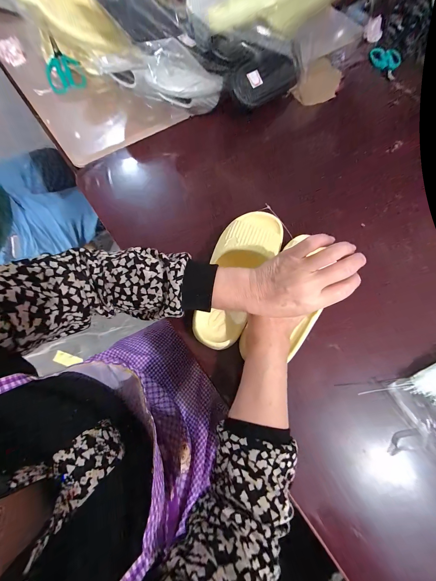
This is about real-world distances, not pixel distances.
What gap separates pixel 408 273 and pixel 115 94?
32.07 inches

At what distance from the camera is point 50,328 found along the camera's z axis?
0.240m

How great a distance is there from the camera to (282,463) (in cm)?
24.8

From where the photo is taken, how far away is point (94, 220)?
0.752 meters

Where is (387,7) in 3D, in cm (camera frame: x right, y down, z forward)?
(49.7, -83.1, 65.7)

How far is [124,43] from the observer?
19.09 inches

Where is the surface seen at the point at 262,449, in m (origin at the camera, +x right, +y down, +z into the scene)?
(0.048, 0.174, 0.246)

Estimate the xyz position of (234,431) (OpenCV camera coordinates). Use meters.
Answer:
(0.020, 0.166, 0.265)

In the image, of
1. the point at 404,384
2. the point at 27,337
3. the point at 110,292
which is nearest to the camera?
the point at 27,337

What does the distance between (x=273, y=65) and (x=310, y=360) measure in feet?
2.213

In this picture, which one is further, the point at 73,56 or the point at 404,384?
the point at 73,56

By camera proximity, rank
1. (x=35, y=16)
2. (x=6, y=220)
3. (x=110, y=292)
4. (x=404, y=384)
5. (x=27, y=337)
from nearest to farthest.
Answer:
(x=27, y=337), (x=110, y=292), (x=404, y=384), (x=35, y=16), (x=6, y=220)

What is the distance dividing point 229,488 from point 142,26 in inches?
31.60

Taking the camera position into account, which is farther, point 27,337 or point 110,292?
point 110,292

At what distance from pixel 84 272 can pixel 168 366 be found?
13.53 inches

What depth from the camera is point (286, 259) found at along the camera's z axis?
10.00 inches

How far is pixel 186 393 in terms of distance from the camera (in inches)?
20.41

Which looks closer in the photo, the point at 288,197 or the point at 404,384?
the point at 404,384

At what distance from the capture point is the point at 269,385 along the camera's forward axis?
275 mm

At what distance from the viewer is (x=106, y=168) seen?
0.485 meters

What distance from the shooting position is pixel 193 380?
538 mm

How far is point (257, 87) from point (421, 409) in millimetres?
696

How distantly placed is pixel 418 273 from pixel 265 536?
577 millimetres
